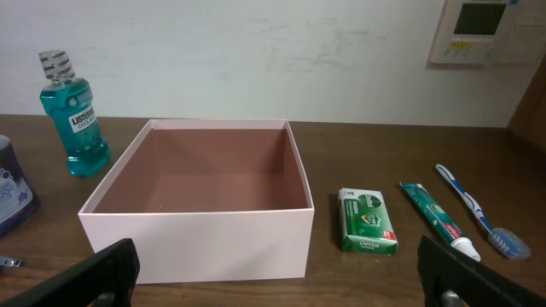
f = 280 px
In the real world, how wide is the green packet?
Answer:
5.5 cm.
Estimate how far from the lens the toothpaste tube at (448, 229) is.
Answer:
31.7 cm.
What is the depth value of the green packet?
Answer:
30.4 cm.
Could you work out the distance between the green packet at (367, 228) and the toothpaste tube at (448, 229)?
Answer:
9.9 cm.
